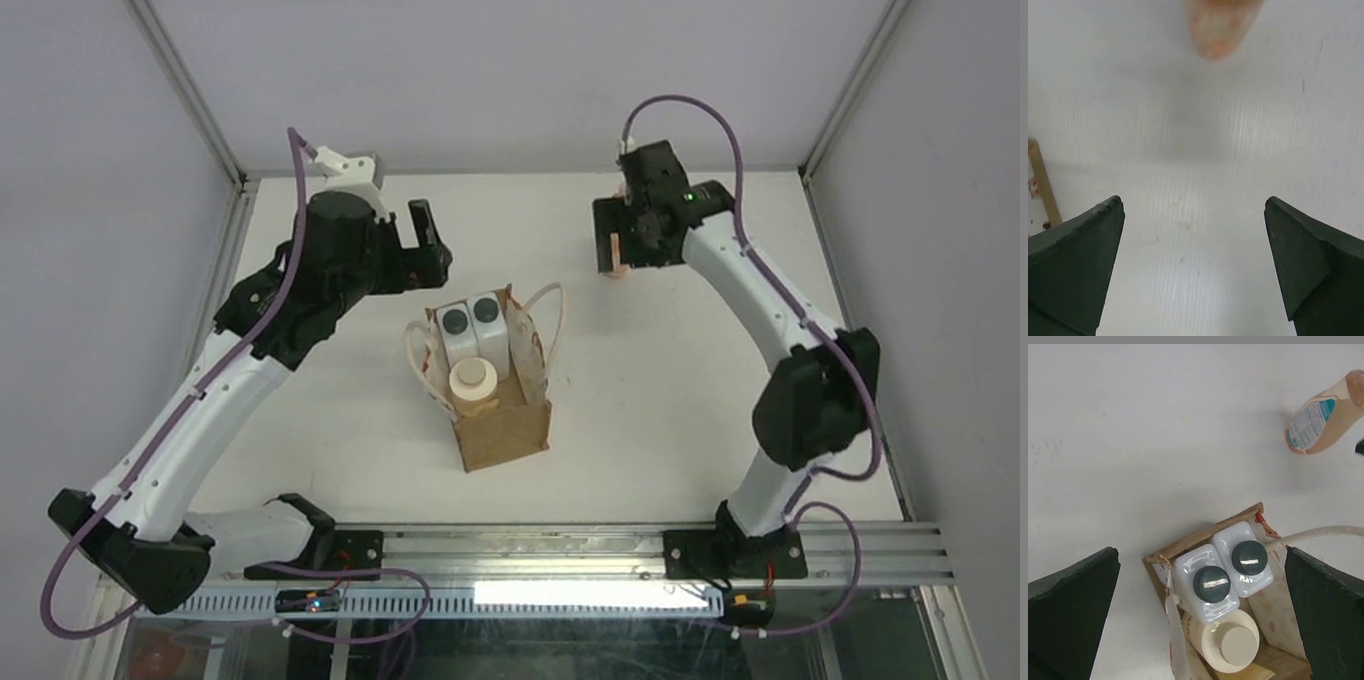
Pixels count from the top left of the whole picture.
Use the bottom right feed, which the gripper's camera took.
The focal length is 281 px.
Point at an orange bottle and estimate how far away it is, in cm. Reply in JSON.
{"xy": [1323, 411], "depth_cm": 43.2}
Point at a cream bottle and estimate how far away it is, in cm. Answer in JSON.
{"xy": [1237, 644], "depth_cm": 28.8}
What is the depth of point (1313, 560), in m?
0.12
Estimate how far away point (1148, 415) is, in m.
0.47
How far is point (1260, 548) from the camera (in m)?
0.28
